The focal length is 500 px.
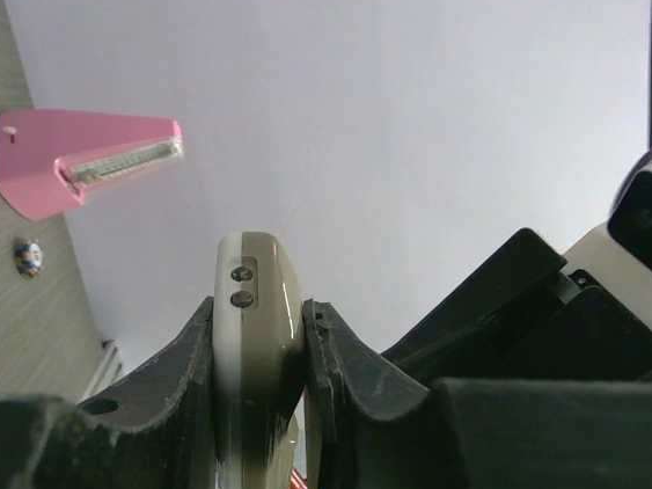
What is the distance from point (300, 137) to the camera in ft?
2.48

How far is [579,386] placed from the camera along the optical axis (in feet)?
0.12

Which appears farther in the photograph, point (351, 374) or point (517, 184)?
point (517, 184)

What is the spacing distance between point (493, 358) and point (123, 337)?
2.285ft

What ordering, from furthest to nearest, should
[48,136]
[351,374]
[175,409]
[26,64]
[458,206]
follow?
[458,206]
[26,64]
[48,136]
[351,374]
[175,409]

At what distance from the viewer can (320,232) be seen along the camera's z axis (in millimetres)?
797

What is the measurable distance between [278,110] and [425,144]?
23.4 cm

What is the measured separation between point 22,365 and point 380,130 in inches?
22.63

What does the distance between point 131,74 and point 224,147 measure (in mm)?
166

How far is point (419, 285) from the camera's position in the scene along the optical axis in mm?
850

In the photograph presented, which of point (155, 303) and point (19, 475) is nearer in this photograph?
point (19, 475)

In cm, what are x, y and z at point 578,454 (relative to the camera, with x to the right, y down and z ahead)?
(1.6, 1.4, 3.4)

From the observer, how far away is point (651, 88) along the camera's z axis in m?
0.84

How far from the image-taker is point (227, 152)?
742mm

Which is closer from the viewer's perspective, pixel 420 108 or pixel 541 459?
pixel 541 459

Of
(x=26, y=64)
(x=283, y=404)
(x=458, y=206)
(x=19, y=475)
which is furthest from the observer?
(x=458, y=206)

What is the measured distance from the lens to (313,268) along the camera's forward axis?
31.84 inches

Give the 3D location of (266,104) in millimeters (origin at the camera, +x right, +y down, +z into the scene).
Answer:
(-89, -207, 737)

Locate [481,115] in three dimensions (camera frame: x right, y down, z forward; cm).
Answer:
(23.7, -20.0, 79.8)

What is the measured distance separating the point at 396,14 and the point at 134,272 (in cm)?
55.3

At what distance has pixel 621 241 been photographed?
0.22 metres

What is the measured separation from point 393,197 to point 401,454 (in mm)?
771

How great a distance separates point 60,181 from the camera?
52.9cm
